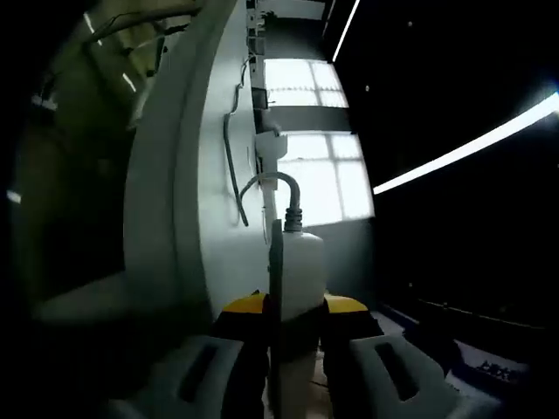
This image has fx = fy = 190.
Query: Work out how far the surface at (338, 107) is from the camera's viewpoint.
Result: 3150 mm
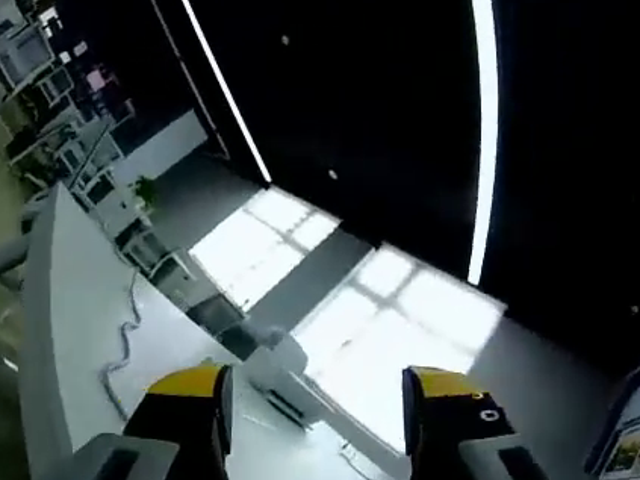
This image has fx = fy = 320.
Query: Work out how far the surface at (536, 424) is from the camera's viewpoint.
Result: 1835 mm
